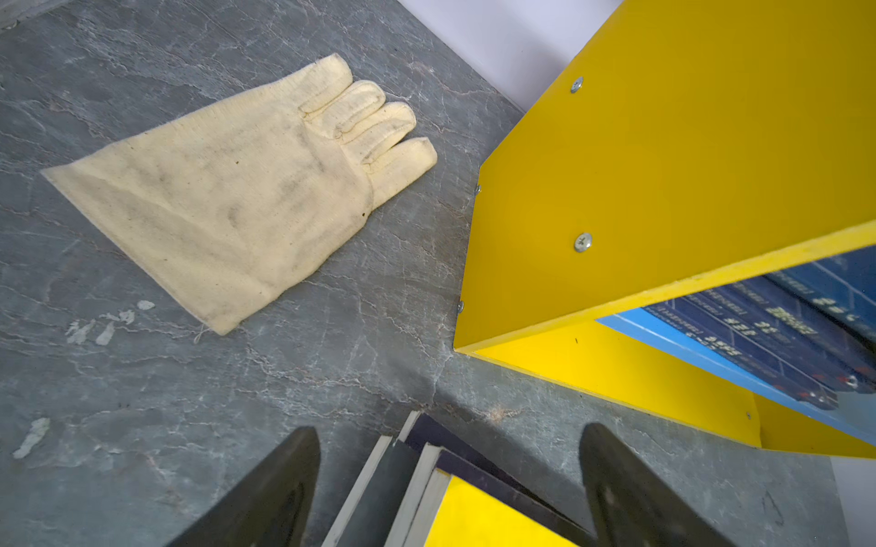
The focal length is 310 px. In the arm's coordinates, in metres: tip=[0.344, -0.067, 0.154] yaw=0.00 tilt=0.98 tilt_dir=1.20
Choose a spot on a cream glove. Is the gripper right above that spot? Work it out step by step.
Cream glove: at (229, 198)
Spot straight below the gripper: (340, 431)
Gap right in the picture ~ -0.095 m
Gap up in the picture ~ 0.141 m
Picture right, in the arm's axes = (cos(yaw), sin(yaw)) = (cos(0.00), sin(0.00)) = (1.000, 0.000)
Picture up, in the arm's axes = (-sin(yaw), cos(yaw)) = (0.000, 1.000)
Move = gap right * picture right + gap up * picture up = -0.095 * (1.000, 0.000) + 0.141 * (0.000, 1.000) = (-0.095, 0.141) m
Target = tip + move = (0.344, -0.067) + (-0.095, 0.141) = (0.249, 0.074) m
Distance to move = sqrt((-0.095)**2 + 0.141**2) = 0.170 m
Lined up (within 0.02 m)? 0.170 >= 0.02, so no
